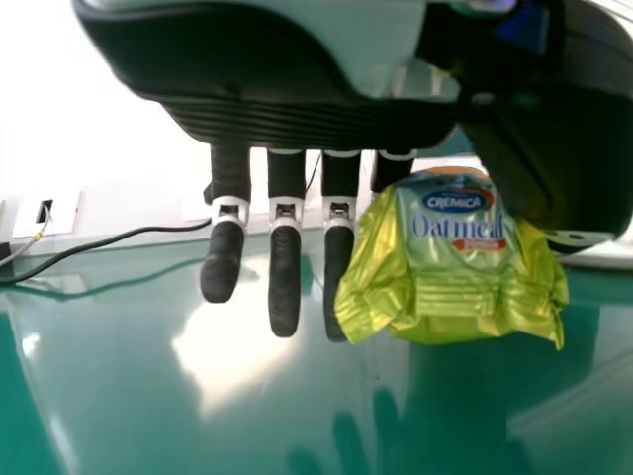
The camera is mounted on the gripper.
Input: How far into the scene is the surface at column 27, row 184, counting from the camera? Answer in cm. Reply in plain English.
Output: It's 41.0 cm away.
Input: What's the camera's distance to the surface at column 155, row 135? Answer in cm. Reply in plain English.
Output: Roughly 47.4 cm from the viewpoint.
Input: what depth is the surface at column 89, row 158 at
Answer in cm. Reply in plain English.
Output: Maybe 44.2 cm.
Input: depth of the surface at column 177, row 134
Answer in cm. Reply in plain English.
Output: Close to 48.5 cm.
Input: Depth estimate for the surface at column 43, row 157, please. Answer in cm. Reply in plain English.
Output: Around 42.1 cm.
Input: The surface at column 155, row 135 is how far from the surface at column 79, row 204? Answer in cm. Reply in plain English.
Output: My estimate is 13.6 cm.
Input: Give an estimate of the distance between the surface at column 28, row 113 and the surface at column 177, row 134. Answer in cm. Reply in plain English.
Output: I'd say 22.3 cm.
